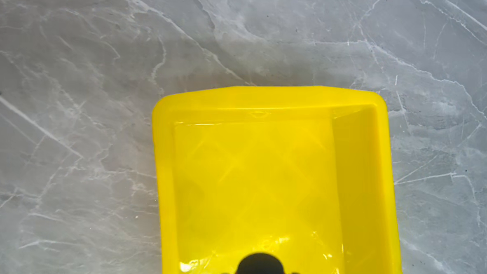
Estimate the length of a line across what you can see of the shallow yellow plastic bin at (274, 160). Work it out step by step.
Physical size ≈ 17.5 cm
Opposite edges: (162, 244), (397, 231)
Size in the image = √((397 - 162)² + (244 - 231)²) = 235 px
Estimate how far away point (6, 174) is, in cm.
21.8
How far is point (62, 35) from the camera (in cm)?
23.7
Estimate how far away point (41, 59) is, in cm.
23.1
